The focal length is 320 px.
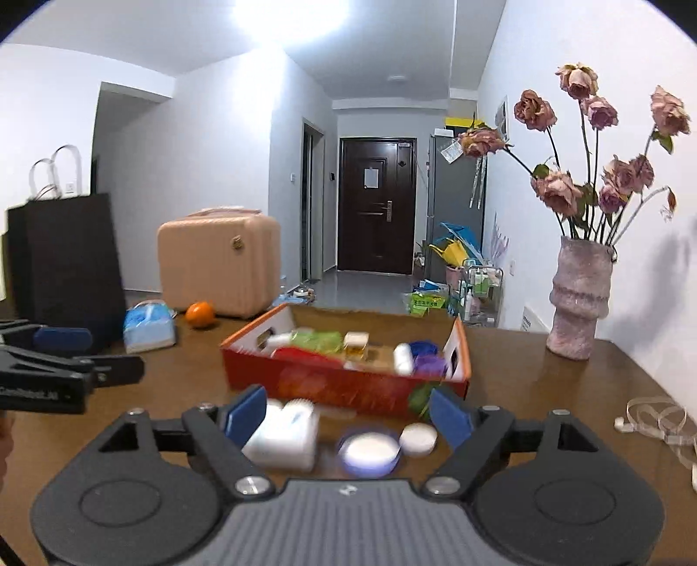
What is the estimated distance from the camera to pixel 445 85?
307.2 centimetres

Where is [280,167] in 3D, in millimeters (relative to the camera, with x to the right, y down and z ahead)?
(-664, -1405, 2834)

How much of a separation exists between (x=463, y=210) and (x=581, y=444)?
3045mm

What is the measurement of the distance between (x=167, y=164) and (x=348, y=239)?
9.231 ft

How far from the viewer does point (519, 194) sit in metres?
1.588

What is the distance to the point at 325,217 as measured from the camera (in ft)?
14.169

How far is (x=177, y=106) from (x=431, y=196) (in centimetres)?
284.8

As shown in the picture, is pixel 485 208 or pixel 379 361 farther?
pixel 485 208

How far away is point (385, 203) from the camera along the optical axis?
14.805 feet

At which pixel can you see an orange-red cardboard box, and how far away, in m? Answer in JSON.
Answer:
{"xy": [349, 388], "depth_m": 0.374}

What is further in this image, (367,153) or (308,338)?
(367,153)

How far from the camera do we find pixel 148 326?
51.8 cm

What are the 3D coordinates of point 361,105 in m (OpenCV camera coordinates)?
(0.165, -2.962, 3.897)

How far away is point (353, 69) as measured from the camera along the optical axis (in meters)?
2.897

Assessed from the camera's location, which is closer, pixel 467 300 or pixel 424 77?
pixel 467 300

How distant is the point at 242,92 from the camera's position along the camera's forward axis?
2419 mm

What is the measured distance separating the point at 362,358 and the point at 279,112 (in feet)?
9.602

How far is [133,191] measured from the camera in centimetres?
298.8
